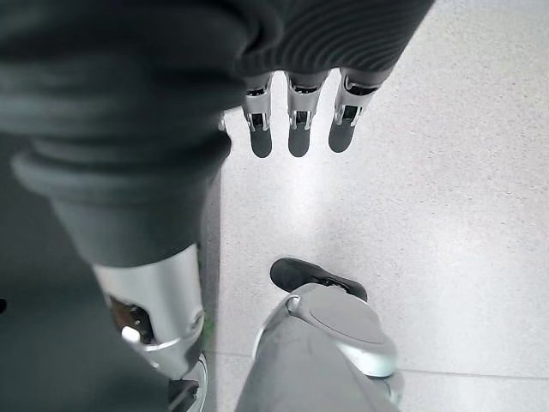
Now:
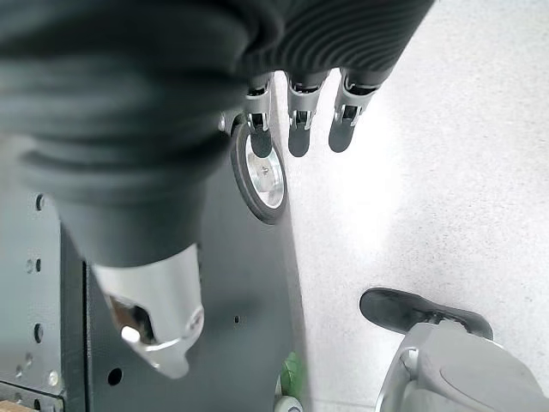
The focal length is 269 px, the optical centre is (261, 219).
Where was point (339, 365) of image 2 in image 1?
[245, 323]
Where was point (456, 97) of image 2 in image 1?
[376, 103]
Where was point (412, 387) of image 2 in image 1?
[290, 317]
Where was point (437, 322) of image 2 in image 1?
[326, 285]
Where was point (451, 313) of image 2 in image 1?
[339, 281]
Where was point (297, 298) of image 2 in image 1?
[215, 262]
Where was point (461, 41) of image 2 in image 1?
hidden
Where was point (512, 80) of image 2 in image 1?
[419, 97]
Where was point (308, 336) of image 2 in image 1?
[221, 297]
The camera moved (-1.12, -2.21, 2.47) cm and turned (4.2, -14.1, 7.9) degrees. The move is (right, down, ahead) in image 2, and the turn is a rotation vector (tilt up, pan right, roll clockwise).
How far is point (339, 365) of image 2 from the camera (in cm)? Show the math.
In image 1: (245, 323)
Lens distortion: small
Corrected for the turn = (245, 323) rotated by (-4.2, 14.1, -7.9) degrees = (329, 346)
Disparity in y = 346 - 365 = -19 px
Pixels from centre = 346 - 219 = 127 px
Depth = (focal length * move down - pixels from centre * move ahead) / disparity = (269 * (-2.21) - 127 * 2.47) / (-19) = (-594.49 - 313.69) / (-19) = -908.18 / (-19) = 47.8 cm
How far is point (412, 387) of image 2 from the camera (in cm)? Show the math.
In image 1: (290, 317)
Lens distortion: small
Corrected for the turn = (290, 317) rotated by (-4.2, 14.1, -7.9) degrees = (379, 337)
Disparity in y = 337 - 387 = -50 px
Pixels from centre = 337 - 219 = 118 px
Depth = (focal length * move down - pixels from centre * move ahead) / disparity = (269 * (-2.21) - 118 * 2.47) / (-50) = (-594.49 - 291.46) / (-50) = -885.95 / (-50) = 17.7 cm
